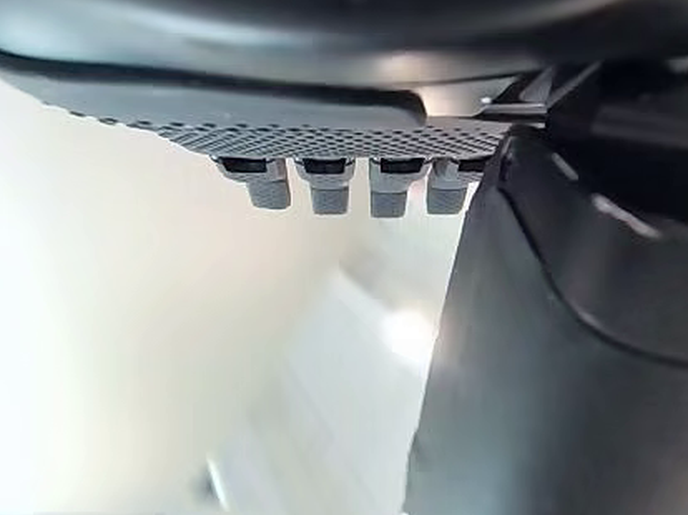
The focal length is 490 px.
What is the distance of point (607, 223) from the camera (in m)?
0.045

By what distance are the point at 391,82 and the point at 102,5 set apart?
32mm

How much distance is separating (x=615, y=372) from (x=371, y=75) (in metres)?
0.042

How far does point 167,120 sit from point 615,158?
0.059 m

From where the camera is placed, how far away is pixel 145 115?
66 millimetres

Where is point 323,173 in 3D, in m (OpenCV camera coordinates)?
(-0.006, -0.025, 0.147)

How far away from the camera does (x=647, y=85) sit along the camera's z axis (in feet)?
0.170

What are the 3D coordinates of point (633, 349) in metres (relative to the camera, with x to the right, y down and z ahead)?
(0.027, 0.009, 0.046)

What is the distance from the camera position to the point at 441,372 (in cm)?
7.3

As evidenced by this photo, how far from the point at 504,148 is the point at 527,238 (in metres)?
0.021

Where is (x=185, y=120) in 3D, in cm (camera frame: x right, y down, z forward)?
(-2.3, -2.0, 7.3)

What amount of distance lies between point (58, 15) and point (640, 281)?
6.4 cm

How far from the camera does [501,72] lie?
54 millimetres

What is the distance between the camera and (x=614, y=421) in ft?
0.162

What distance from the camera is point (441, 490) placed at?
0.075 meters

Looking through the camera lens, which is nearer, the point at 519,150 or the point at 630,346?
the point at 630,346

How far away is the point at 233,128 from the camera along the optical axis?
0.083 meters

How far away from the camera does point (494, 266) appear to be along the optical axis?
6.0 cm

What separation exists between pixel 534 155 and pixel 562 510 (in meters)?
0.042
